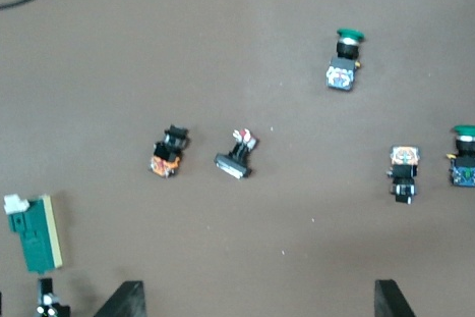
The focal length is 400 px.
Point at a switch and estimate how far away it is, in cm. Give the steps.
Pixel: (33, 230)
Edge pixels: (26, 199), (41, 273)
Span in the image = √((41 - 26)² + (273 - 199)²) = 76 px
Real span ≈ 12.4 cm
Depth = focal length · real span / span in the image = 400 · 12.4 / 76 = 65.3 cm
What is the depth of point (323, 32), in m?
0.56
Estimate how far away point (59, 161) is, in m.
0.65
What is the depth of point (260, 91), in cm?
57.8
